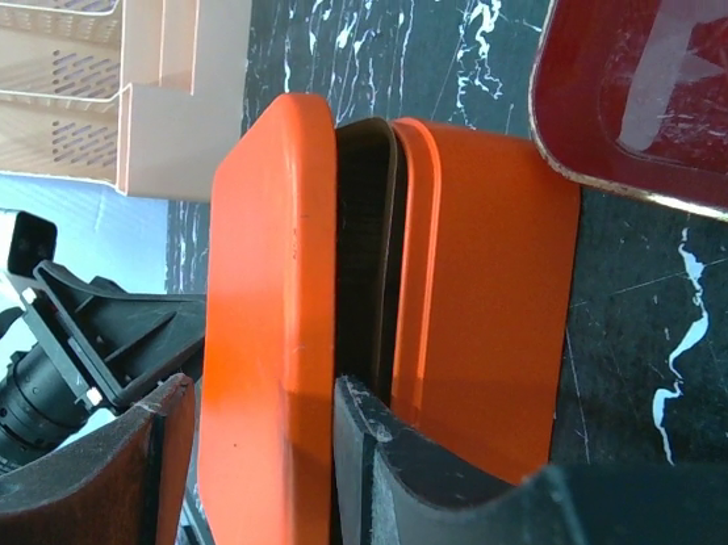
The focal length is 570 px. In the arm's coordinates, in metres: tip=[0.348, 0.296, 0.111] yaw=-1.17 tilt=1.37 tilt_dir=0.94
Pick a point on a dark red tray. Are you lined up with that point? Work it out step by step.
Dark red tray: at (689, 92)
Where the gripper would land if lowered straight down: (303, 388)
Error right in the image: about 0.059 m
Error up in the image: about 0.070 m
Image right, in the arm's axes = (cos(yaw), sin(yaw)) = (cos(-1.17), sin(-1.17)) = (0.390, -0.921)
Image up, in the arm's axes = (-sin(yaw), cos(yaw)) = (0.921, 0.390)
Move = error right * image right + error up * image up = 0.059 * (0.390, -0.921) + 0.070 * (0.921, 0.390) = (0.087, -0.027) m
New position = tip + move = (0.348, 0.296) + (0.087, -0.027) = (0.435, 0.269) m
Distance to move = sqrt(0.087^2 + (-0.027)^2) = 0.091 m
Lined up (within 0.02 m)? 0.091 >= 0.02, so no
